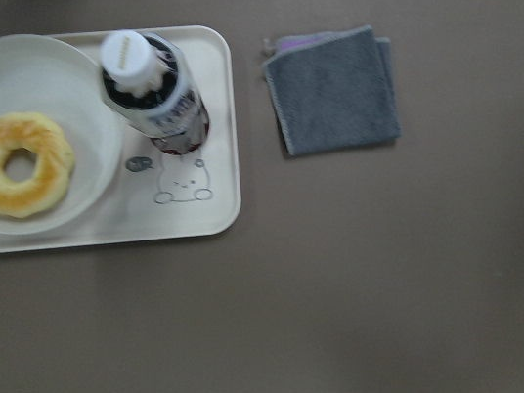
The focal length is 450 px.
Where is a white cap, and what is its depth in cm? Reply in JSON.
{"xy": [127, 57], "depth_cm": 27.0}
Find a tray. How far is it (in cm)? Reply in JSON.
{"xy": [162, 195], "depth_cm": 47.0}
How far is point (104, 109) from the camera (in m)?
0.469
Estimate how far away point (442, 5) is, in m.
0.502
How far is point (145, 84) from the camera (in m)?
0.287
